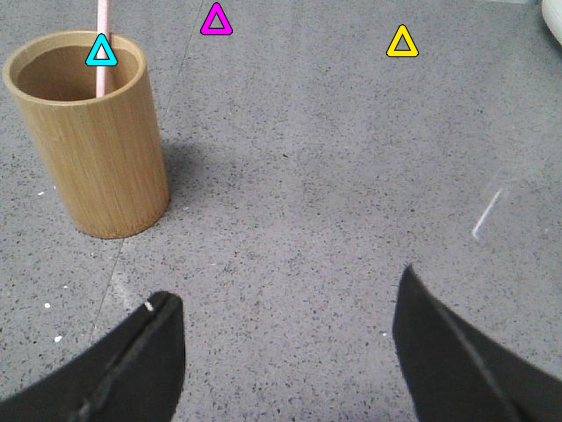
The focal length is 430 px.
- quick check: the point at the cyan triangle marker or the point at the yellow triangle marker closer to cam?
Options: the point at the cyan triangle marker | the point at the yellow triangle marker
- the point at the cyan triangle marker
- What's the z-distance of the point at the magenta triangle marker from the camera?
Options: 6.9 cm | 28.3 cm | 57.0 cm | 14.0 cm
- 57.0 cm
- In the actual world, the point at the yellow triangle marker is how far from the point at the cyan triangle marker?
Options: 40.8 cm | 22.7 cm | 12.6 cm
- 40.8 cm
